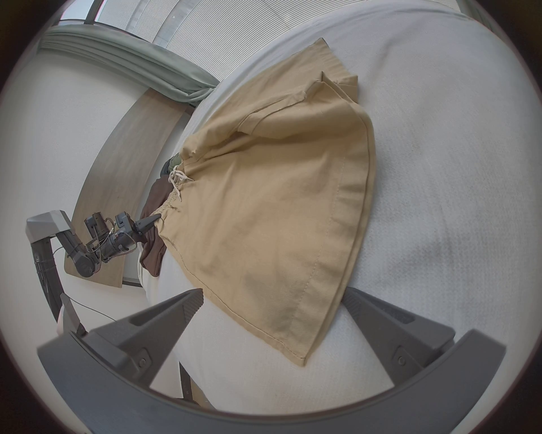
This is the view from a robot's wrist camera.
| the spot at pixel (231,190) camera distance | 18.4 centimetres |
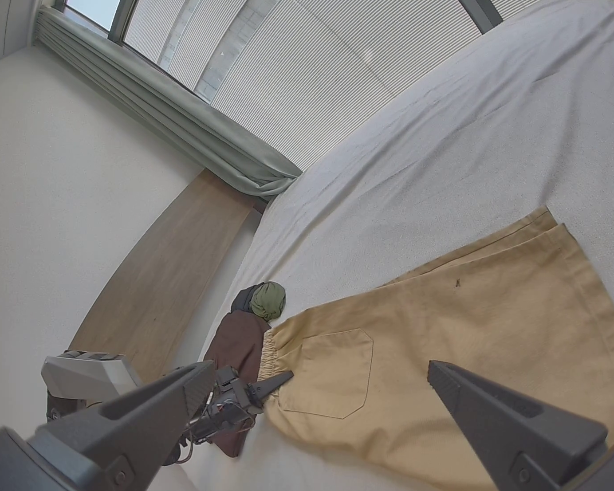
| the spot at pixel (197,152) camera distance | 126.7 centimetres |
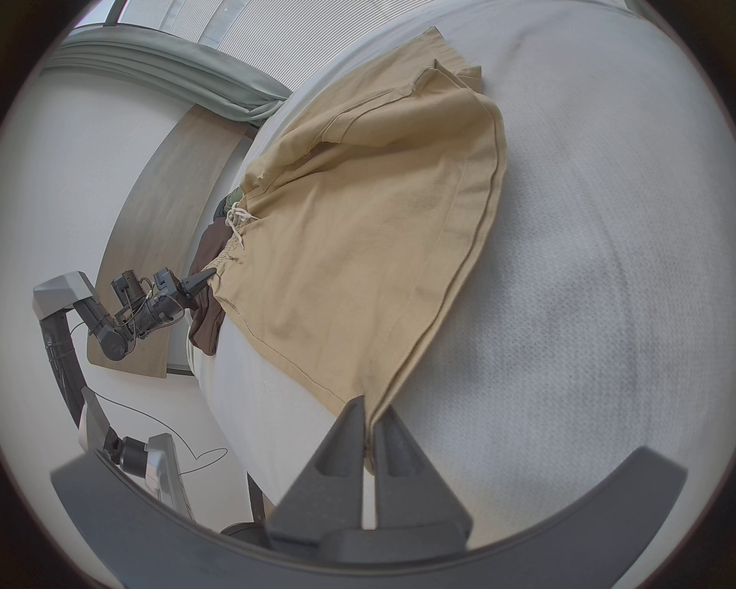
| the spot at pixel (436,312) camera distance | 8.5 centimetres |
